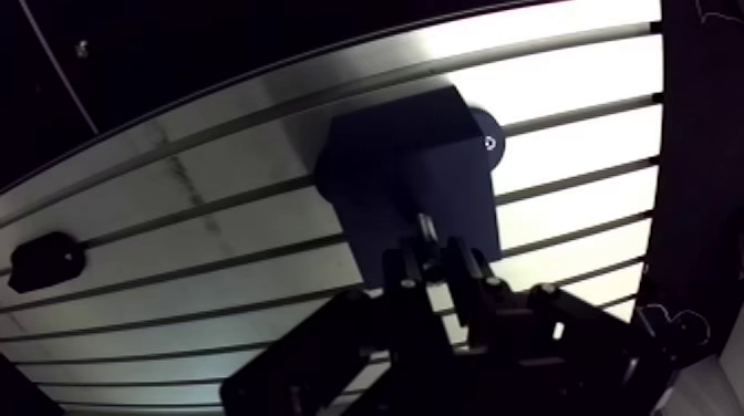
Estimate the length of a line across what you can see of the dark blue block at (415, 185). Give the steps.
Physical span ≈ 7.6 cm
Edges: (331, 205), (494, 167)
Span in the image = √((494 − 331)² + (205 − 167)²) = 167 px
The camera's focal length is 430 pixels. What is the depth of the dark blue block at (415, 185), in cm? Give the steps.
Depth = focal length × physical span / span in the image = 430 × 7.6 / 167 = 19.6 cm
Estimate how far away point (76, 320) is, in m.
0.368
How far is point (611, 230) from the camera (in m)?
0.291
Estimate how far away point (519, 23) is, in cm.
21.0
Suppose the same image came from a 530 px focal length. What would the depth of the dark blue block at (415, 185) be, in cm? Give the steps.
Depth = focal length × physical span / span in the image = 530 × 7.6 / 167 = 24.1 cm
